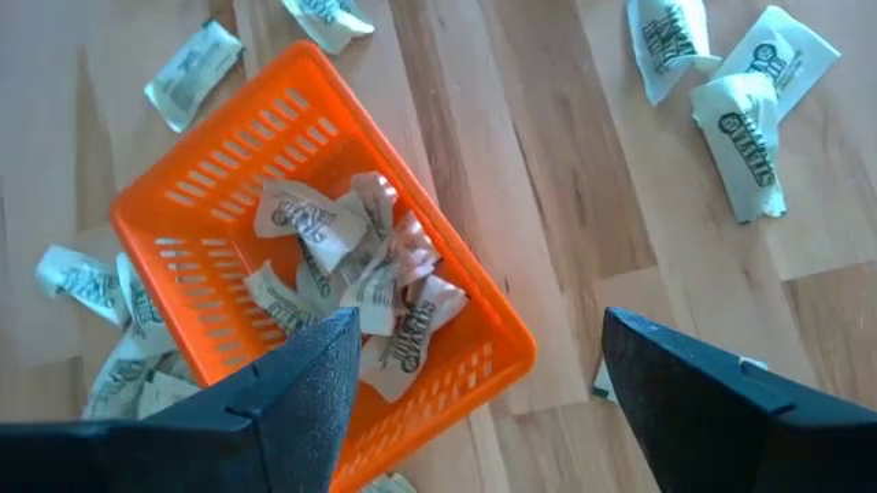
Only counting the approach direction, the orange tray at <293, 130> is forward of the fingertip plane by 4.6 in.
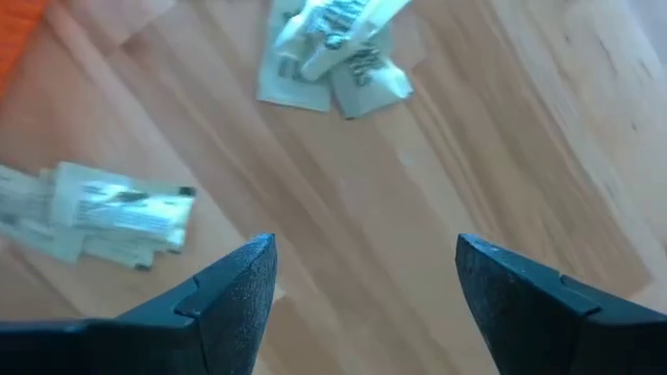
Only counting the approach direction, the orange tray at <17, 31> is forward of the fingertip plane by 2.4 in.
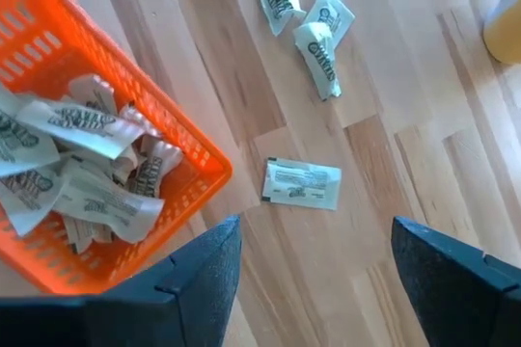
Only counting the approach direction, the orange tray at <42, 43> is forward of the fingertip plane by 4.5 in.
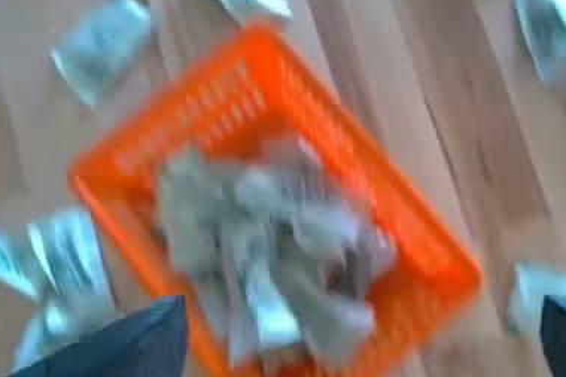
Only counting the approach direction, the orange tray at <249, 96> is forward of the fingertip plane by 6.3 in.
